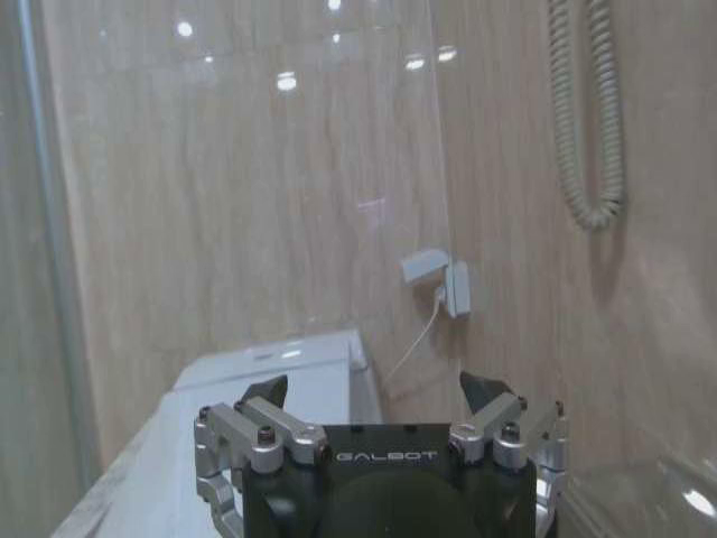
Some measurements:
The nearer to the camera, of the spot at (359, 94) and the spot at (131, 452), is the spot at (131, 452).
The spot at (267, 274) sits 1031 millimetres from the camera.
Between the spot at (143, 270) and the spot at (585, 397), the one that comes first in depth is the spot at (585, 397).
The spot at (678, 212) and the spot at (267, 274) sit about 906 millimetres from each other.
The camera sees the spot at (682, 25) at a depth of 277 millimetres.
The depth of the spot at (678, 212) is 294 millimetres.
